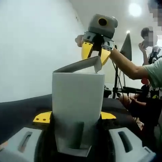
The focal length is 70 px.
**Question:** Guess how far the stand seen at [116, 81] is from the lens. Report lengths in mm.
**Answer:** 896 millimeters

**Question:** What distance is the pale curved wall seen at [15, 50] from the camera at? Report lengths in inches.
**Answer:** 11.3 inches

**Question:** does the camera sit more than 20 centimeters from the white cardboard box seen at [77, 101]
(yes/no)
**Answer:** No

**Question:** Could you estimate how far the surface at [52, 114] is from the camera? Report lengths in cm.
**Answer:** 9.4 centimeters

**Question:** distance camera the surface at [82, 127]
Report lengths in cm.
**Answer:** 8.4 centimeters

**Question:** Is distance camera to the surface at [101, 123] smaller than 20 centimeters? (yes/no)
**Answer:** Yes

